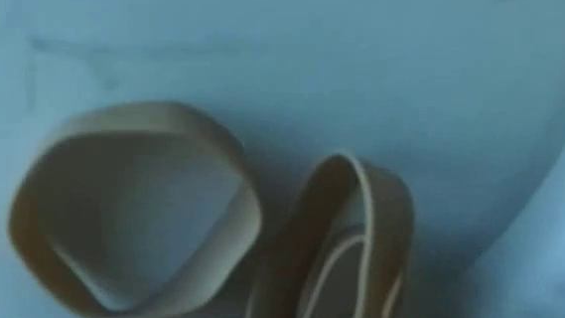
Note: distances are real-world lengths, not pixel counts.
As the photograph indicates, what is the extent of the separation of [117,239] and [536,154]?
82mm

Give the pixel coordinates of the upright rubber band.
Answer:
[366, 296]

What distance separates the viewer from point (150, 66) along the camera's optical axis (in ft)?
0.462

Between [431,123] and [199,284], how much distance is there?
2.12 inches

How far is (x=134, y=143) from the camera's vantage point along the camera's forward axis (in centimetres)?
14.3

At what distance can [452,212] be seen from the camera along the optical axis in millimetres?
149

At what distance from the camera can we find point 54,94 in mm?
140

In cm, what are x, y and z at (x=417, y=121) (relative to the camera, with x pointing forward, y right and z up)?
(14.6, 2.5, 0.7)

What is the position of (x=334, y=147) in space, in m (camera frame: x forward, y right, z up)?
(0.146, 0.009, 0.002)

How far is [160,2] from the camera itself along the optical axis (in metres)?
0.140

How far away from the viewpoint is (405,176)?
147mm

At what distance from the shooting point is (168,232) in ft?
0.477

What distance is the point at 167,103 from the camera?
0.464ft

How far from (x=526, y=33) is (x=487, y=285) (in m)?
0.048
